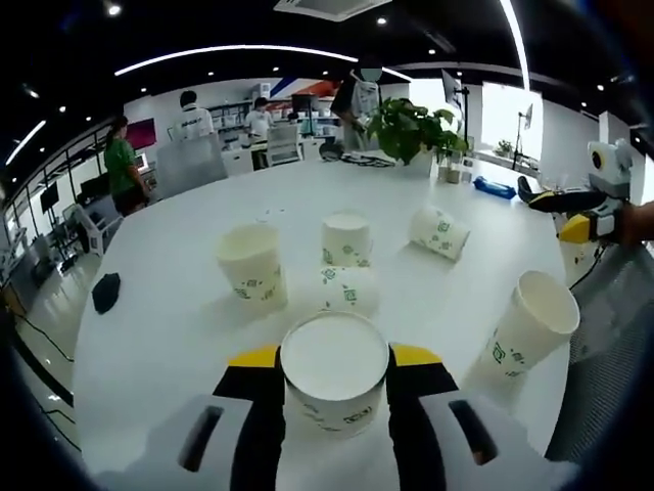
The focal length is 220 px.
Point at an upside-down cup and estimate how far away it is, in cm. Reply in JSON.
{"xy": [345, 238], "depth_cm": 22.2}
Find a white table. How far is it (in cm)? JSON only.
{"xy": [174, 266], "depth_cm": 30.9}
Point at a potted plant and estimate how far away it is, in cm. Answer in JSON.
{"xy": [411, 127], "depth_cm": 61.5}
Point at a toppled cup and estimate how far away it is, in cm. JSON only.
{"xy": [438, 231], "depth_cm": 29.0}
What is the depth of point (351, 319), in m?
0.106
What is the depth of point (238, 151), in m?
2.462
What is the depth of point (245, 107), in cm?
426.3
